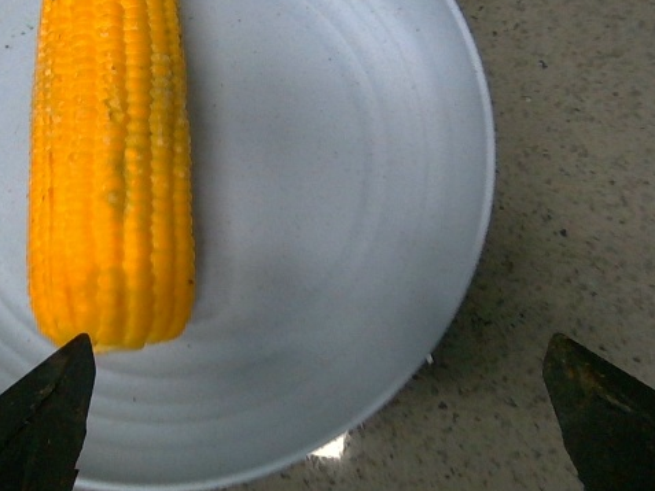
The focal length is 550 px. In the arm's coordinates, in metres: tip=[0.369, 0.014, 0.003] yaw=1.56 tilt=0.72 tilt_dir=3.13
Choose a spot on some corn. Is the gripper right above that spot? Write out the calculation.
Corn: at (111, 247)
Going straight down, the gripper lands at: (283, 343)
Offset right in the image ≈ -0.050 m
Offset up in the image ≈ 0.025 m
Image right, in the arm's axes = (cos(yaw), sin(yaw)) = (cos(1.56), sin(1.56)) = (0.011, 1.000)
Image up, in the arm's axes = (-sin(yaw), cos(yaw)) = (-1.000, 0.011)
Move = offset right × image right + offset up × image up = -0.050 × (0.011, 1.000) + 0.025 × (-1.000, 0.011) = (-0.026, -0.050) m
Goal = tip + move = (0.369, 0.014) + (-0.026, -0.050) = (0.343, -0.036) m
Length of the move = √((-0.026)² + (-0.050)²) = 0.056 m
Lined up (within 0.02 m)? 0.056 ≥ 0.02, so no
